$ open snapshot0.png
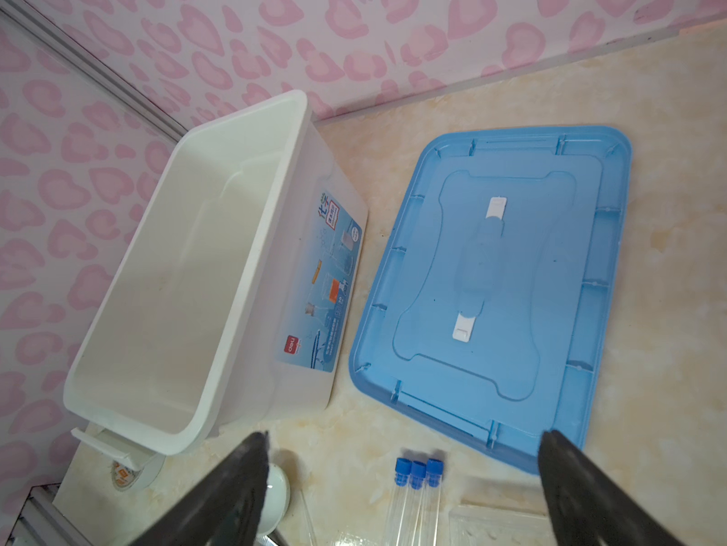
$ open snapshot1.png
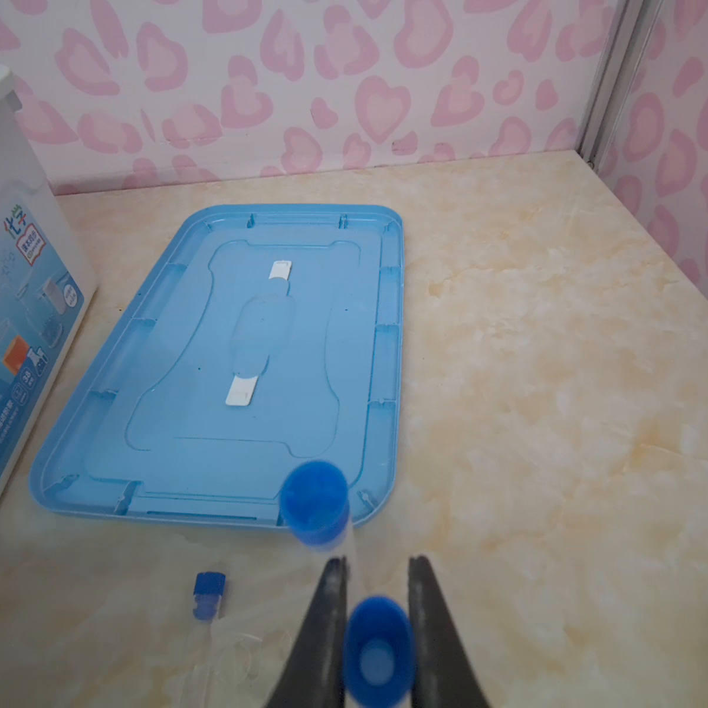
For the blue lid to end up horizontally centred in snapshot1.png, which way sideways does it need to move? right
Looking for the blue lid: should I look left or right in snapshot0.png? right
